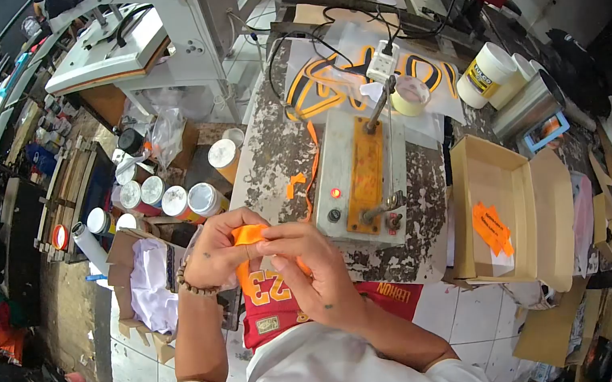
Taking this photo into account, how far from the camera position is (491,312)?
102.7 centimetres

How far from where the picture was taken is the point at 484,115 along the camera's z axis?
0.504m

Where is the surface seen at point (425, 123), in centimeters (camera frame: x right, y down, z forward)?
(26.0, -15.3, 48.4)

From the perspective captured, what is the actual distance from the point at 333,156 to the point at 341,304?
18.2 cm

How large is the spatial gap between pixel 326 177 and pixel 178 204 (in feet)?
1.799

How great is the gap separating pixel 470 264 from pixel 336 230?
0.827 feet

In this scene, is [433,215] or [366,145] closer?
[366,145]

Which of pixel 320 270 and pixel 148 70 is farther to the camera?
pixel 148 70

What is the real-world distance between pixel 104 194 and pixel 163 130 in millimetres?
393

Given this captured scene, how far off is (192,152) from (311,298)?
2.800ft

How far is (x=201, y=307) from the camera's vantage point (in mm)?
298

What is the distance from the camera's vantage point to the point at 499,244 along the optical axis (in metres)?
0.400

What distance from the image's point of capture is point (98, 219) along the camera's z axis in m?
0.644

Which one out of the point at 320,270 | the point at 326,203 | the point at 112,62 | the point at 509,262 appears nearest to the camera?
the point at 320,270

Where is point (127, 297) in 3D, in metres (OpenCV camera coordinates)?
(-0.565, 0.325, 0.574)

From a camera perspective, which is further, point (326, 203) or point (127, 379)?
point (127, 379)

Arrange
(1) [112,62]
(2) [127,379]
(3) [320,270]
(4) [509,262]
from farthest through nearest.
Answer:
(2) [127,379] → (1) [112,62] → (4) [509,262] → (3) [320,270]

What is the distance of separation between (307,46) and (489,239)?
59.7 cm

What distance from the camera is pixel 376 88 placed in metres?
0.490

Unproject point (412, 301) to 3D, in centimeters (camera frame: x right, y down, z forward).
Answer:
(28.3, 28.7, 55.9)

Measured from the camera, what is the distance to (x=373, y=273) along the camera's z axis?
0.389m

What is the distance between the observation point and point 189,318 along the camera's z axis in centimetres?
28.8

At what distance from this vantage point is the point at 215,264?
0.268m
